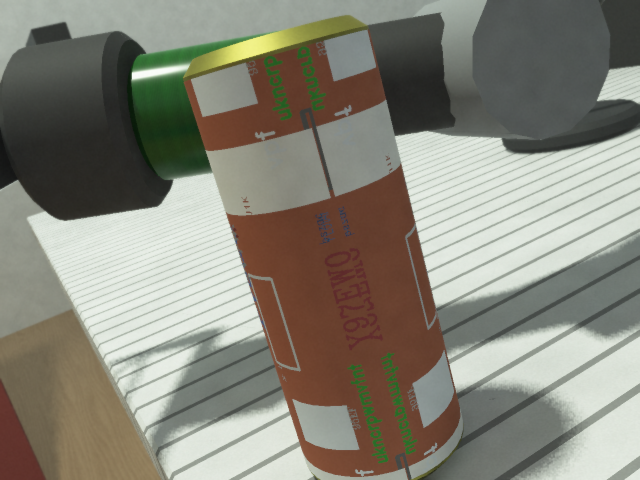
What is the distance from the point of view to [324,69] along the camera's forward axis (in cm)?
15.8

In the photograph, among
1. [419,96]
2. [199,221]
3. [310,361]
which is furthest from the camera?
[199,221]

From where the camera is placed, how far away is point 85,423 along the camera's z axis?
198.4cm

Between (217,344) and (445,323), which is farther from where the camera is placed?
(217,344)

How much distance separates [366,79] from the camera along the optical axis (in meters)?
0.167

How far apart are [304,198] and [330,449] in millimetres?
76

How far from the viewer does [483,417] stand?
0.215 metres

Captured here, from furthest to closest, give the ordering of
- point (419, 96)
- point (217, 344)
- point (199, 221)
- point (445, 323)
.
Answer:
1. point (199, 221)
2. point (217, 344)
3. point (445, 323)
4. point (419, 96)

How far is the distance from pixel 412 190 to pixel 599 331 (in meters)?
0.311

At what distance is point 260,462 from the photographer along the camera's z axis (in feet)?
0.737

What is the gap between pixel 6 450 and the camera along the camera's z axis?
1478 millimetres

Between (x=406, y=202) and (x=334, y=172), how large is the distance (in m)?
0.028

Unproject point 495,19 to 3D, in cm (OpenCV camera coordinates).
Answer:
(5.8, -7.3, 21.4)

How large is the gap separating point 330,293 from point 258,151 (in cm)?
4.2

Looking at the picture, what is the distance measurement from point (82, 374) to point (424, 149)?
2027 mm

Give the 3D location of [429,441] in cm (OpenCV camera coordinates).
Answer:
(3.2, 5.9, 18.7)

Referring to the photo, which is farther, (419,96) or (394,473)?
(419,96)

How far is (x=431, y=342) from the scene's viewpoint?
0.613 ft

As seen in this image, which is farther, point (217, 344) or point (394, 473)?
point (217, 344)

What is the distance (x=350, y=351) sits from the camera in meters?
0.175

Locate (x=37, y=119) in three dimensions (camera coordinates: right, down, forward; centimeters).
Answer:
(-10.0, -4.3, 22.9)

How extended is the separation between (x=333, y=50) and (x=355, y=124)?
1.9 centimetres

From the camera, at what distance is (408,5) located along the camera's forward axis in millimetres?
4127
